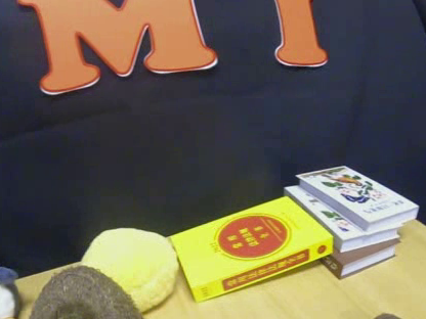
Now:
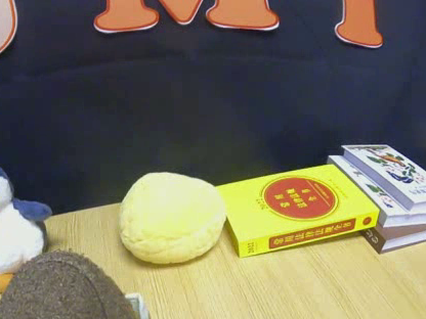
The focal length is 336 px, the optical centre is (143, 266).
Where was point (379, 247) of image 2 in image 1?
[338, 273]
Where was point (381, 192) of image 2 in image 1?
[337, 217]
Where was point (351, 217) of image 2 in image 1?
[304, 248]
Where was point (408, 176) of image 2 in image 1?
[364, 195]
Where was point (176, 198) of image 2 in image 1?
[131, 252]
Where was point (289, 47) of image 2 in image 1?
[231, 82]
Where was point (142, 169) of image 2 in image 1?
[99, 227]
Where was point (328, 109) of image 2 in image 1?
[277, 141]
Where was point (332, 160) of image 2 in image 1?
[287, 191]
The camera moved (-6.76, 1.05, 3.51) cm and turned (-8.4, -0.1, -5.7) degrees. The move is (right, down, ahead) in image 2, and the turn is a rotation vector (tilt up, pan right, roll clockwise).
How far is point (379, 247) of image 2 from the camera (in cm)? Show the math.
Same point in image 1: (338, 273)
Lens distortion: too large to triangulate
Estimated depth ≈ 48.0 cm
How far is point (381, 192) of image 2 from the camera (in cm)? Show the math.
Same point in image 1: (337, 217)
Lens distortion: too large to triangulate
Estimated depth ≈ 50.9 cm
